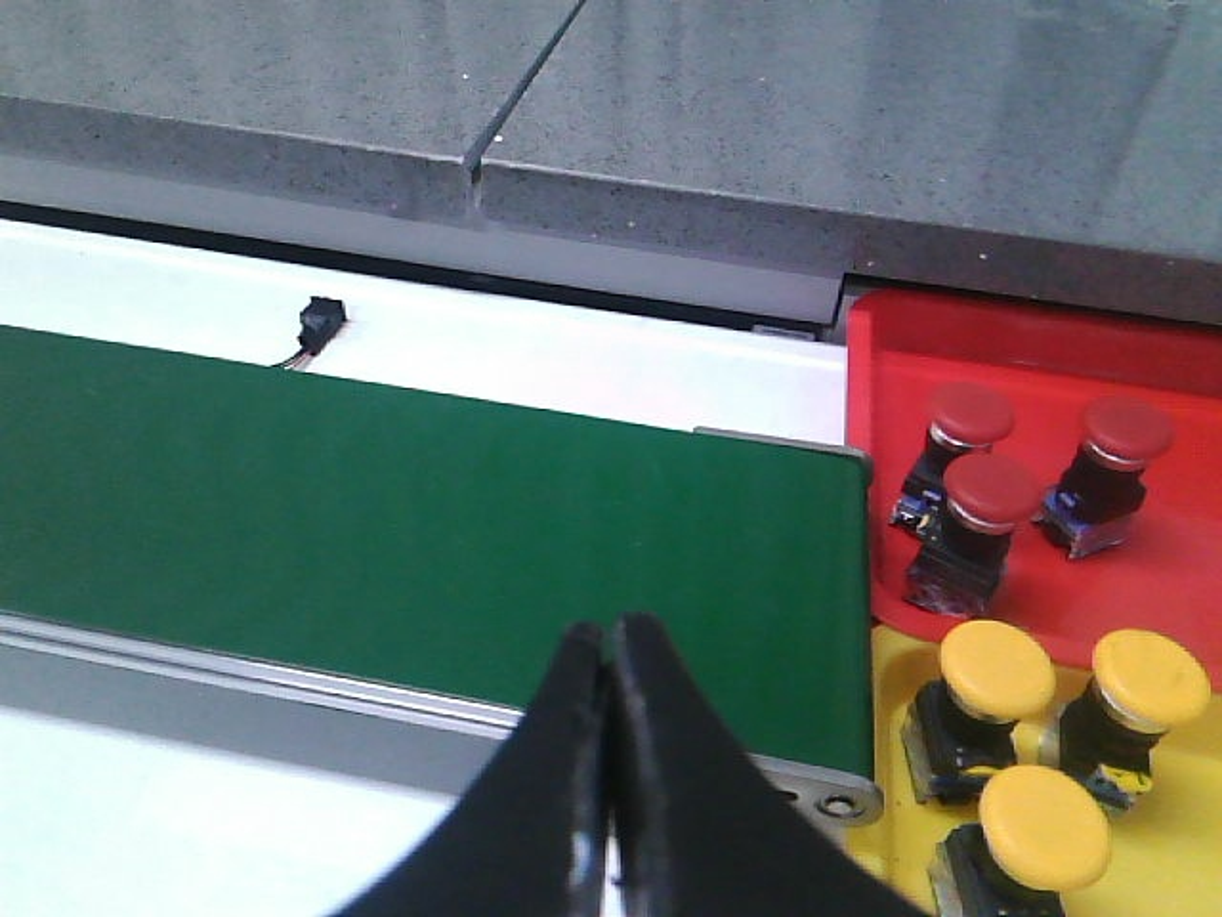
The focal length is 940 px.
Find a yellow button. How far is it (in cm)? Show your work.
Location: (1045, 830)
Edge pixels: (984, 828), (1108, 828)
Span in pixels = 1108 - 984 = 124 px
Real span ≈ 3.7 cm
Depth = focal length × real span / span in pixels = 940 × 3.7 / 124 = 28.0 cm
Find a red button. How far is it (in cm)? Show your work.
Location: (969, 411)
Edge pixels: (932, 414), (1012, 414)
Span in pixels = 1012 - 932 = 80 px
Real span ≈ 3.5 cm
Depth = focal length × real span / span in pixels = 940 × 3.5 / 80 = 41.1 cm
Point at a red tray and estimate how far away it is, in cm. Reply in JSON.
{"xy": [1051, 358], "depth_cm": 55.6}
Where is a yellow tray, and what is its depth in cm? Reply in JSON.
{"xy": [1165, 870], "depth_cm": 34.9}
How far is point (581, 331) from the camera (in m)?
0.584
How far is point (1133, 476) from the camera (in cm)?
42.0
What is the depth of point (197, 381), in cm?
43.1
